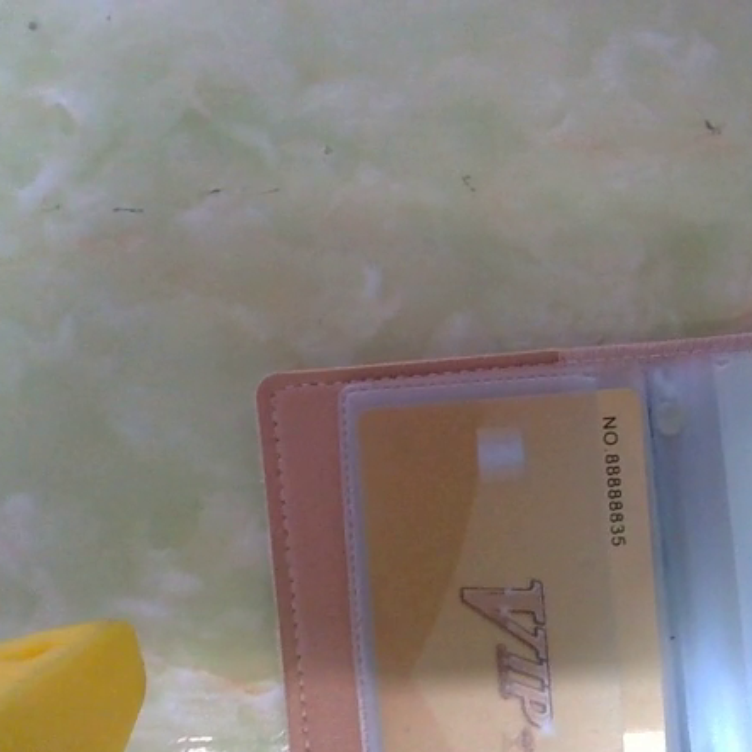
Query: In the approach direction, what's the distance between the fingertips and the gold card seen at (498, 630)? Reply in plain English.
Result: Still 0.9 in.
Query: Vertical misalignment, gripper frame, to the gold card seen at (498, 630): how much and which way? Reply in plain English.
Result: Moving 1.1 in down aligns it.
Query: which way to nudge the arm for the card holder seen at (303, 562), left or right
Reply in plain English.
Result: Easy: left.
